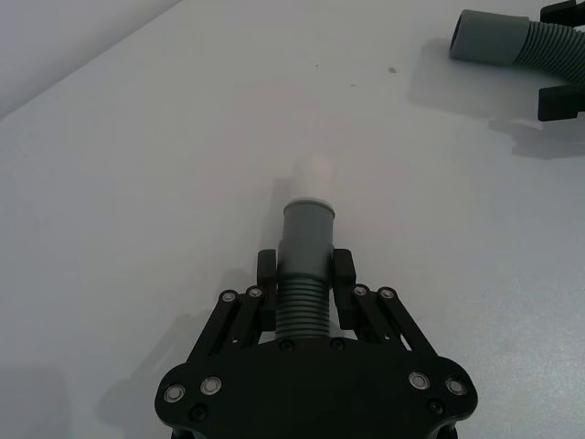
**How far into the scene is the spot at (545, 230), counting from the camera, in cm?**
It's about 18.7 centimetres away.

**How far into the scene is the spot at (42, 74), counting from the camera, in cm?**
It's about 25.7 centimetres away.

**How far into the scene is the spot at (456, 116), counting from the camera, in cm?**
It's about 22.4 centimetres away.

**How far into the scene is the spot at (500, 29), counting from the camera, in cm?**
It's about 22.2 centimetres away.

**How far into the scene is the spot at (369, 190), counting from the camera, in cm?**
It's about 19.9 centimetres away.

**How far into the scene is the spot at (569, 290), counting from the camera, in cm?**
It's about 17.2 centimetres away.

